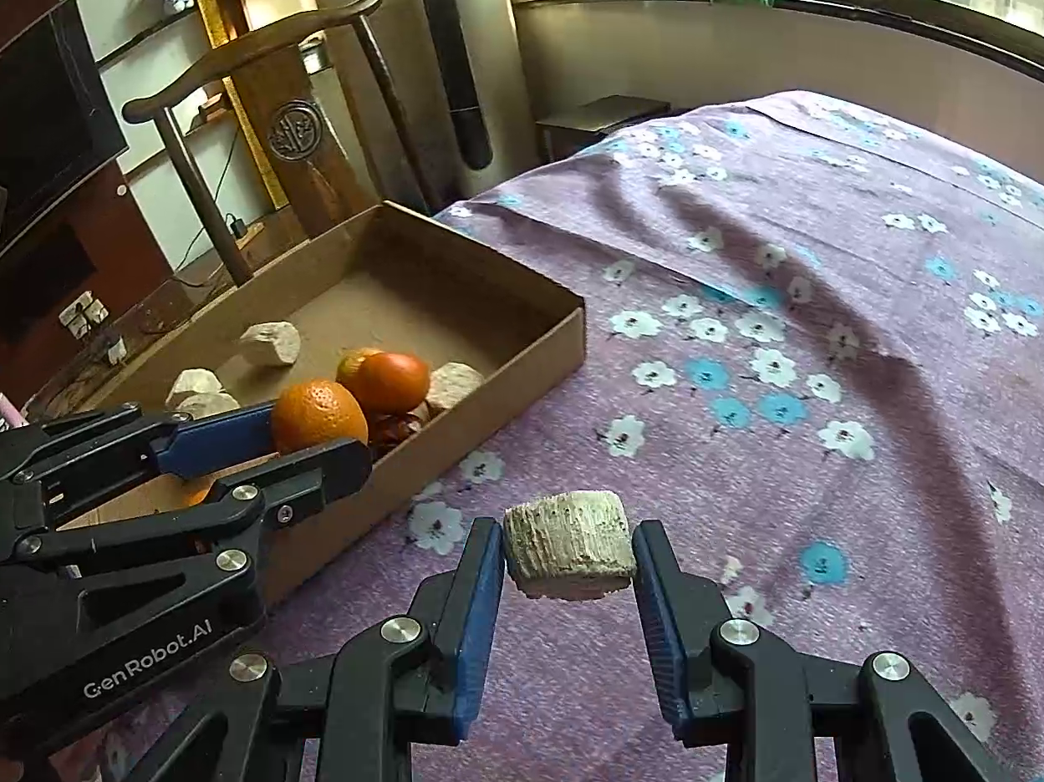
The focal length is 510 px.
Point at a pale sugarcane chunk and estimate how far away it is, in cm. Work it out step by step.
Pixel: (567, 545)
Opposite edges: (506, 559), (630, 536)
Span in the image = √((630 - 506)² + (559 - 536)²) = 126 px
Actual span ≈ 2.8 cm
Depth = focal length × actual span / span in the image = 510 × 2.8 / 126 = 11.3 cm
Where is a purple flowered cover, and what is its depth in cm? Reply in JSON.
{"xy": [860, 390], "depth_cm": 22.4}
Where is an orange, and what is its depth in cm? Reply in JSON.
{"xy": [312, 413], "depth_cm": 14.9}
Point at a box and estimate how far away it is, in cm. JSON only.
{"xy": [395, 281], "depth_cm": 33.1}
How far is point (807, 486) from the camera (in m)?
0.20
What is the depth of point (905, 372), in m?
0.21
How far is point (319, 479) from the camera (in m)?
0.14
